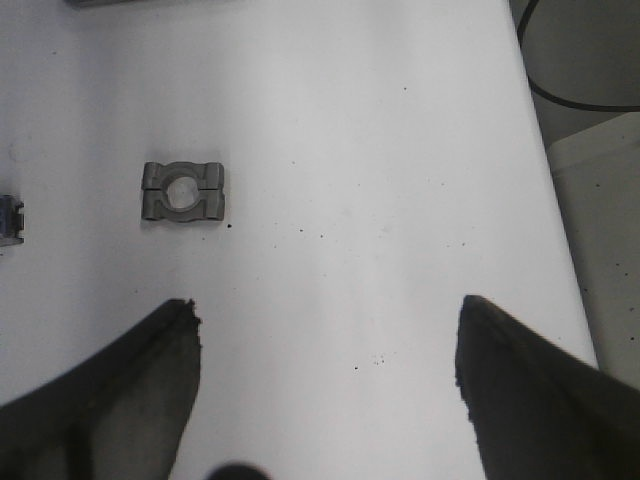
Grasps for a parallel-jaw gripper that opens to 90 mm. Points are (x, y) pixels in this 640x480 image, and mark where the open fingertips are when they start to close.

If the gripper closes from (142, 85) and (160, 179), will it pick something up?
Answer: No

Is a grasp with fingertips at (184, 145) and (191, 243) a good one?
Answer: Yes

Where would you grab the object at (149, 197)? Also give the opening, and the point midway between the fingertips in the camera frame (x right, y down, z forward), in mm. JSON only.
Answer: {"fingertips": [[183, 240], [188, 150]], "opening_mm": 63, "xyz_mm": [-90, -16, 328]}

